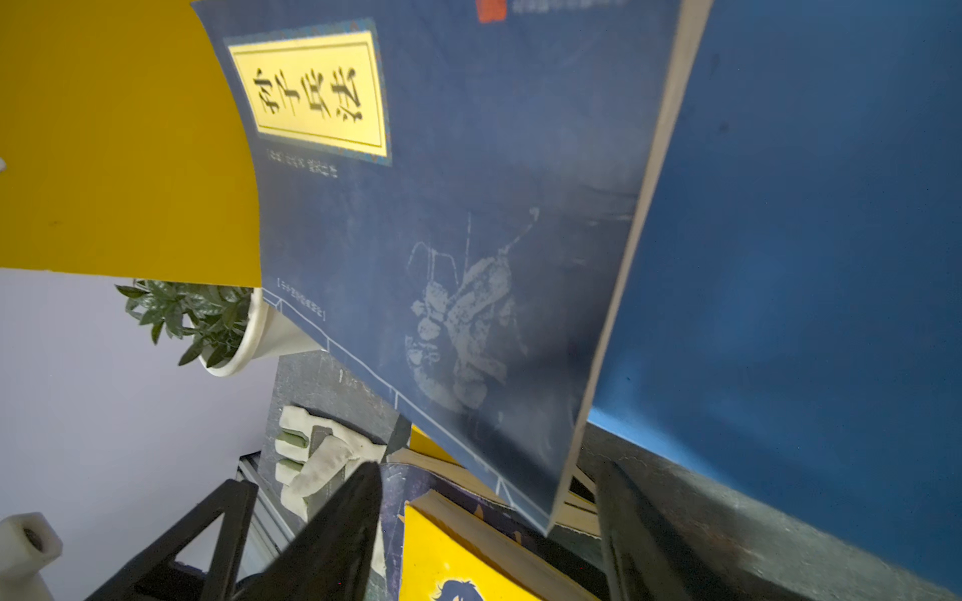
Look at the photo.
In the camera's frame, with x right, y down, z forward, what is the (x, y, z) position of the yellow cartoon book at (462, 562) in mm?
(-15, 167, 221)
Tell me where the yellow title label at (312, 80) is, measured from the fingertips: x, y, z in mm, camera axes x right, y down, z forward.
(-62, -123, 29)
